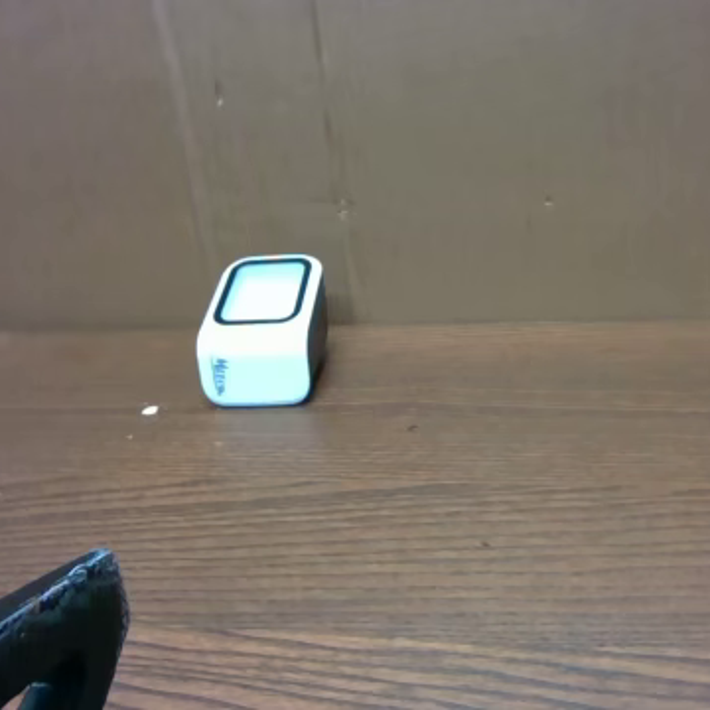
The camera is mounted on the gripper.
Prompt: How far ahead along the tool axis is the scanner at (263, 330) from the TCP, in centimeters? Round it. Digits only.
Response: 39

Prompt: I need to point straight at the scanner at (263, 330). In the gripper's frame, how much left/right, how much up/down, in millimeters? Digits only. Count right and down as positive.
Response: (-133, 120)

